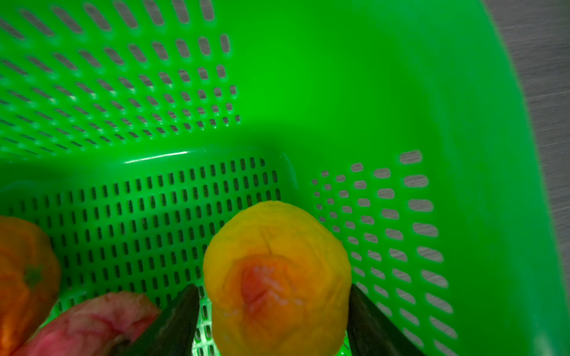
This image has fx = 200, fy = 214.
If a tool must reach the bumpy red ball from the side facing the yellow-orange fruit located at (x=278, y=271), is that right or left, from the camera's view?
Answer: Right
Should a stitched panorama frame go on the right or left edge to reveal more space on the bumpy red ball's side of the gripper?
Answer: Left
